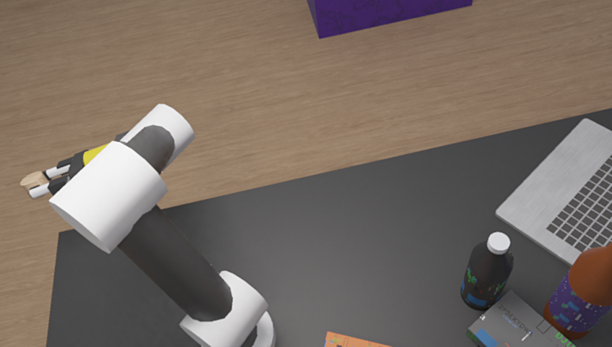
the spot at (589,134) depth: 1.10 m.
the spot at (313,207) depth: 1.09 m.
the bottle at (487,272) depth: 0.81 m.
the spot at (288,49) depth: 2.37 m.
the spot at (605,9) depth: 2.28 m.
